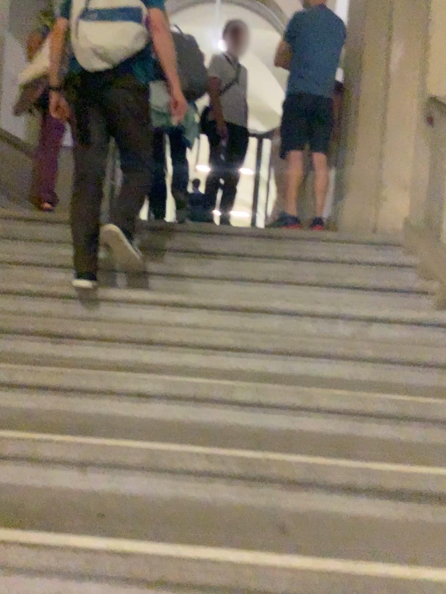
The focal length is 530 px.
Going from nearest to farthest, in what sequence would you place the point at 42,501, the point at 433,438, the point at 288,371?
the point at 42,501, the point at 433,438, the point at 288,371

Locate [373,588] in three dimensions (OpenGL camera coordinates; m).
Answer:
(0.36, -0.70, -1.28)

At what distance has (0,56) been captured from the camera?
14.1 feet

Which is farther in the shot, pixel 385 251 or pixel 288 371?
pixel 385 251

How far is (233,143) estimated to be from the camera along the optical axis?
428cm

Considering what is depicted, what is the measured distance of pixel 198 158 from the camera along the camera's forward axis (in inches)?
151

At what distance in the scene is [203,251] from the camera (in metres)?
3.35

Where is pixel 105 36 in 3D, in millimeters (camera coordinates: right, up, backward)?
(-526, 1168, -2356)

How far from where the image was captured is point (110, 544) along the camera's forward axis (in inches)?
54.4

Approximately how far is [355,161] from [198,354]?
2.38 metres

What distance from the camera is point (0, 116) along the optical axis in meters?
4.37

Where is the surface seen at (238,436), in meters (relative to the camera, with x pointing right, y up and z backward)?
(0.05, -0.49, -1.88)

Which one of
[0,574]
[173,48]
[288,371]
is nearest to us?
[0,574]

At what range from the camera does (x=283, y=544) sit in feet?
4.79

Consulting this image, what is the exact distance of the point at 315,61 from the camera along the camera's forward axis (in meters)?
3.49

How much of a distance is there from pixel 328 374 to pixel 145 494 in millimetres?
1000

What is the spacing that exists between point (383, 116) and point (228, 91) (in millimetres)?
1271

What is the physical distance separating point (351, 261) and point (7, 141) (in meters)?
3.07

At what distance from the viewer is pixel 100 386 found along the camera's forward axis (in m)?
2.02

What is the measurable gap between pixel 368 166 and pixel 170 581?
321 centimetres

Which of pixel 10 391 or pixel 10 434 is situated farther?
pixel 10 391

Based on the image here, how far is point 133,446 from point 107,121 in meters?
1.52
